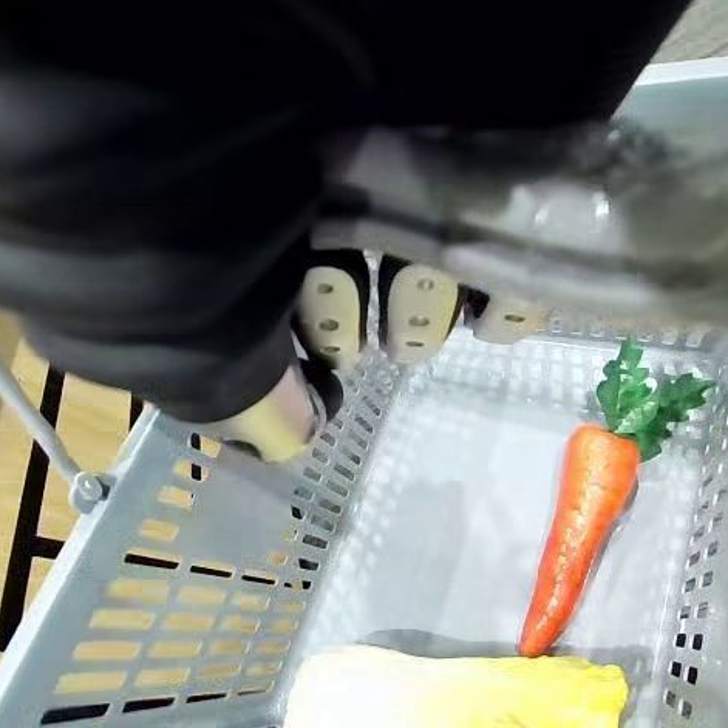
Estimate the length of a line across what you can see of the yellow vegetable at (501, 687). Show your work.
Actual size ~ 16.7 cm
Endpoints: (294, 687), (626, 687)
Size in the image = 626 - 294 = 332 px
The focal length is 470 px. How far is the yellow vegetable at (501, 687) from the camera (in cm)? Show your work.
Distance = focal length * actual size / size in the image = 470 * 16.7 / 332 = 23.6 cm
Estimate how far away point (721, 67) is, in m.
0.161
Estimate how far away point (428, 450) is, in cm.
34.8
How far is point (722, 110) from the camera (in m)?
0.168
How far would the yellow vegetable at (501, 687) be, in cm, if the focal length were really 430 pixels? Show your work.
Distance = focal length * actual size / size in the image = 430 * 16.7 / 332 = 21.6 cm
